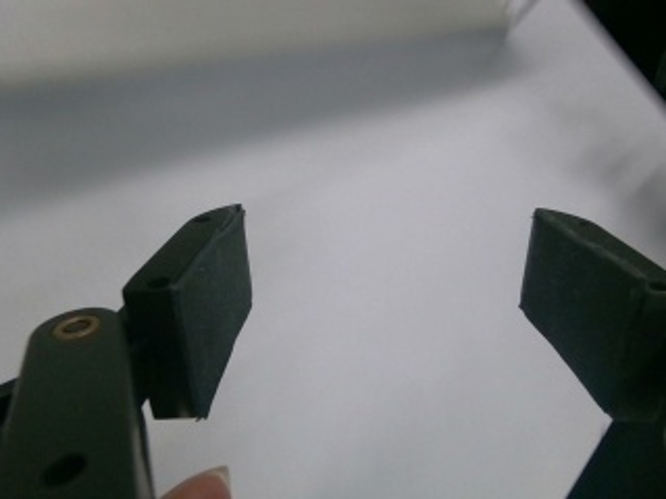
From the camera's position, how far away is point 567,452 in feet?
0.73

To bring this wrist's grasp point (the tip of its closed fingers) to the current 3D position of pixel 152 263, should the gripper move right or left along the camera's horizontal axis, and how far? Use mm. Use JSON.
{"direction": "left", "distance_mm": 43}

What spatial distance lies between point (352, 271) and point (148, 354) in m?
0.14

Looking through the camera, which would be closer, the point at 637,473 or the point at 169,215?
the point at 169,215

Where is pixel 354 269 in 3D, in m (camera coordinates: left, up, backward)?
(-0.011, -0.010, -0.217)

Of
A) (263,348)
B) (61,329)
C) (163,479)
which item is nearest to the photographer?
(61,329)

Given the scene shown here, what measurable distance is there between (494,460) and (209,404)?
6.61 inches

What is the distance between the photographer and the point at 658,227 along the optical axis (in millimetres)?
372

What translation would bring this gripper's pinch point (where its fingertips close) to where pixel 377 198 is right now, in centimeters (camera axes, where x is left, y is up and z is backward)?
(-1.4, 2.3, -13.7)

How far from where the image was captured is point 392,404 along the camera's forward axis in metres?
0.20

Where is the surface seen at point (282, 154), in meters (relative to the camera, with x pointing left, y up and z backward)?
(0.025, 0.047, -0.229)

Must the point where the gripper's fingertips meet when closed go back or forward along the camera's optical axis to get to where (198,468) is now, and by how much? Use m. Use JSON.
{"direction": "forward", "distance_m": 0.046}

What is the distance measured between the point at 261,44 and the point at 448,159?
0.13 meters

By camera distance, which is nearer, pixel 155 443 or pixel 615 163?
pixel 155 443

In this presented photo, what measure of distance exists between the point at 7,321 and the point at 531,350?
23.7 centimetres

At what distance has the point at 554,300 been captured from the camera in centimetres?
9.5

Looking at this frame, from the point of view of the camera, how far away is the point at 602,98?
1.422 ft

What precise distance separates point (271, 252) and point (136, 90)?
3.78 inches

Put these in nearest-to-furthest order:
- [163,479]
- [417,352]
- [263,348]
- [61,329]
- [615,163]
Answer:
[61,329], [163,479], [263,348], [417,352], [615,163]

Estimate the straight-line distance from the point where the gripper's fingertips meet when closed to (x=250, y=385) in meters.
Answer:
0.10

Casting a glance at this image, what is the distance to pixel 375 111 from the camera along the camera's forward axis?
0.27 metres

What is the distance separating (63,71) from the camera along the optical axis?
7.25 inches

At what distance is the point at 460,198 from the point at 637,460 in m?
0.18

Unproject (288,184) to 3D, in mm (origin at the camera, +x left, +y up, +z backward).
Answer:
(21, 32, -222)

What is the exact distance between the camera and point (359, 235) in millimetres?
227

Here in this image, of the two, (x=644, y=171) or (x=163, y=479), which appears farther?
(x=644, y=171)

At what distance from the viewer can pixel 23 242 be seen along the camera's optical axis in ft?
0.53
